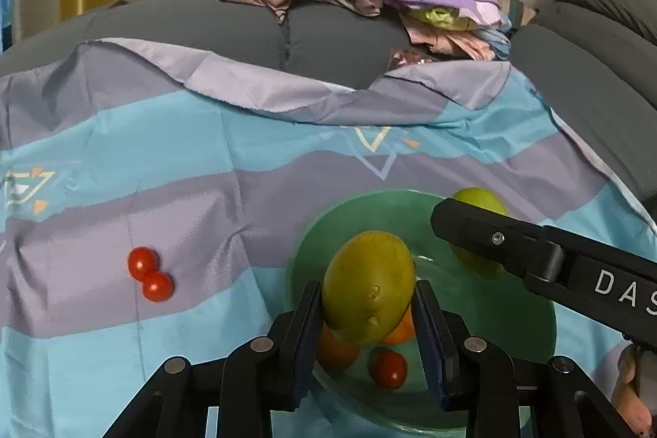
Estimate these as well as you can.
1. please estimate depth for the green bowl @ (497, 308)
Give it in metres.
Looks like 0.257 metres.
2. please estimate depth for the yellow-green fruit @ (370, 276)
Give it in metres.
Looks like 0.103 metres.
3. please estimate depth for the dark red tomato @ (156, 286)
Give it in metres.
Looks like 0.202 metres.
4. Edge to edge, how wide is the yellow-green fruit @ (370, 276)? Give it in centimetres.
About 3.3 centimetres across.
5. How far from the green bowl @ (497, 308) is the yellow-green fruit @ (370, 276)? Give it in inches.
~8.2 inches
